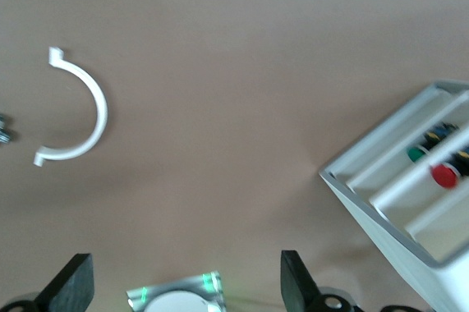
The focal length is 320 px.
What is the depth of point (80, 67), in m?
0.504
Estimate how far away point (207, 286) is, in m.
0.677
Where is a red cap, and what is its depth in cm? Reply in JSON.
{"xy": [446, 176], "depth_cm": 44.7}
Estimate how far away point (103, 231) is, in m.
0.603
